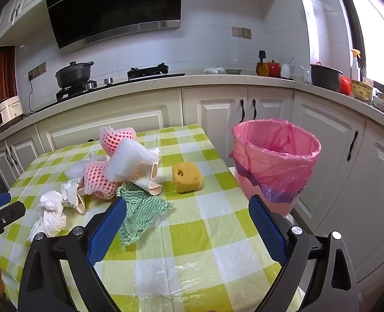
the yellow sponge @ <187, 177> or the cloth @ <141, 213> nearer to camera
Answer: the cloth
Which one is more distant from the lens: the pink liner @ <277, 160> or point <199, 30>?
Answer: point <199, 30>
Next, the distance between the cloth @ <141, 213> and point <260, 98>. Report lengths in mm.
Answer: 684 millimetres
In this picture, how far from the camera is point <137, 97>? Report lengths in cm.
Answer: 54.9 centimetres
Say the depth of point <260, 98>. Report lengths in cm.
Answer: 65.4 centimetres
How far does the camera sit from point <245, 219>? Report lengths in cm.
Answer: 23.7 centimetres
